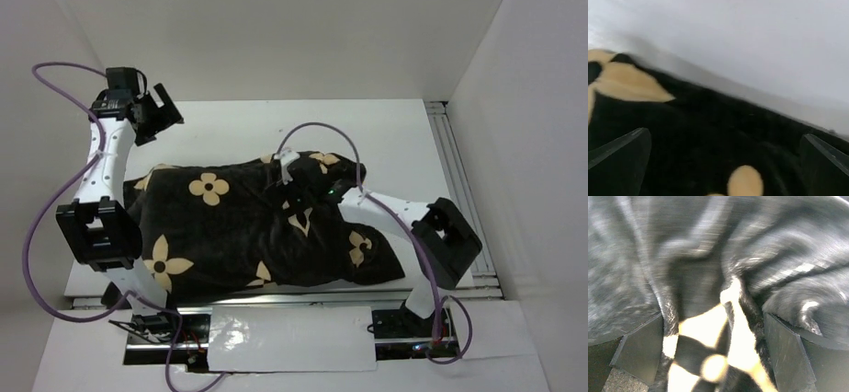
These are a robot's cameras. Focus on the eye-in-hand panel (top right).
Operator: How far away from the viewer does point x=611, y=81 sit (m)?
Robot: The depth is 0.269 m.
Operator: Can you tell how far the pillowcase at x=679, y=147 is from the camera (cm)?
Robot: It's about 28.6 cm away.
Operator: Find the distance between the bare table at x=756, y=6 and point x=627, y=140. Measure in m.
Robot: approx 0.288 m
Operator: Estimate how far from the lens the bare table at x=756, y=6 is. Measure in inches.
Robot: 14.3 in or so.
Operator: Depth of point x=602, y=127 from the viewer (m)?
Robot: Around 0.254 m.
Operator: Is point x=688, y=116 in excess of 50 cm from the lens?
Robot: no
